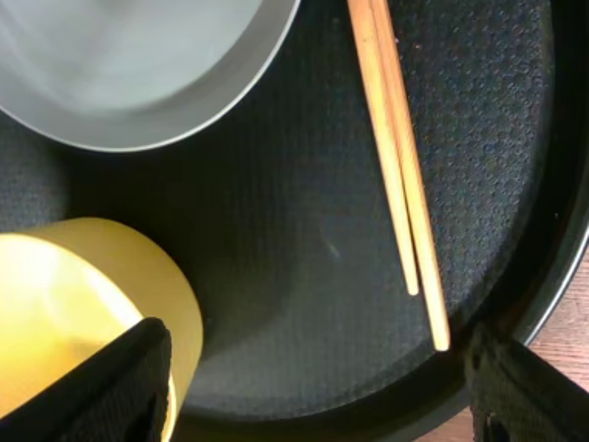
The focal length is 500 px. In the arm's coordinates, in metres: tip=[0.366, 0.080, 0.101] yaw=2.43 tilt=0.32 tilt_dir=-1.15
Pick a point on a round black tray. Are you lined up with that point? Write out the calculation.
Round black tray: pixel (266, 215)
Going straight down, the gripper lands at: (393, 185)
Gap right in the picture ≈ -0.055 m
Gap up in the picture ≈ -0.022 m
Picture right, in the arm's axes = (cos(yaw), sin(yaw)) = (cos(2.43), sin(2.43)) = (-0.757, 0.653)
Picture up, in the arm's axes = (-sin(yaw), cos(yaw)) = (-0.653, -0.757)
Move = gap right × picture right + gap up × picture up = -0.055 × (-0.757, 0.653) + (-0.022) × (-0.653, -0.757) = (0.056, -0.019) m
New position = tip + move = (0.366, 0.080) + (0.056, -0.019) = (0.422, 0.061) m
Distance to move = √(0.056² + (-0.019)²) = 0.059 m
Lined up (within 0.02 m)? 0.059 ≥ 0.02, so no
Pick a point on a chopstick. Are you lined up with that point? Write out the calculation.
Chopstick: pixel (376, 0)
Going straight down, the gripper lands at: (393, 185)
Gap right in the picture ≈ -0.009 m
Gap up in the picture ≈ 0.065 m
Picture right, in the arm's axes = (cos(yaw), sin(yaw)) = (cos(2.43), sin(2.43)) = (-0.757, 0.653)
Picture up, in the arm's axes = (-sin(yaw), cos(yaw)) = (-0.653, -0.757)
Move = gap right × picture right + gap up × picture up = -0.009 × (-0.757, 0.653) + 0.065 × (-0.653, -0.757) = (-0.036, -0.055) m
New position = tip + move = (0.366, 0.080) + (-0.036, -0.055) = (0.330, 0.025) m
Distance to move = √((-0.036)² + (-0.055)²) = 0.066 m
Lined up (within 0.02 m)? 0.066 ≥ 0.02, so no
